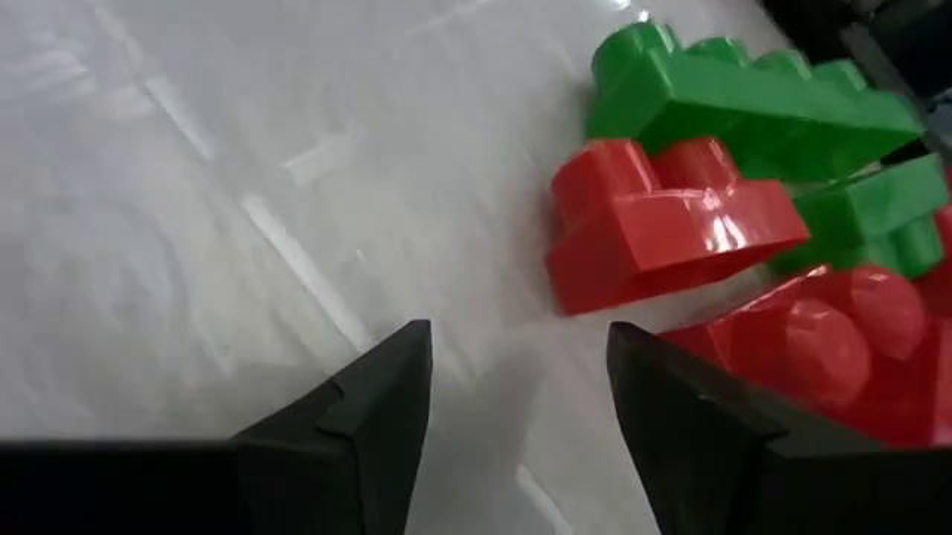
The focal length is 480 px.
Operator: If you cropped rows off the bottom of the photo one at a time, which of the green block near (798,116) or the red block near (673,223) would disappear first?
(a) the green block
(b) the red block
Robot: (b)
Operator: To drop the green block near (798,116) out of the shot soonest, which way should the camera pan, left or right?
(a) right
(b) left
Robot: (b)
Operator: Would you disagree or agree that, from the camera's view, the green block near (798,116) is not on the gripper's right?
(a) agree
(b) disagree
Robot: (b)
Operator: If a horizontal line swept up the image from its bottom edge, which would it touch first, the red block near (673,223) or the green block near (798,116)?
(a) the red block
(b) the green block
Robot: (a)
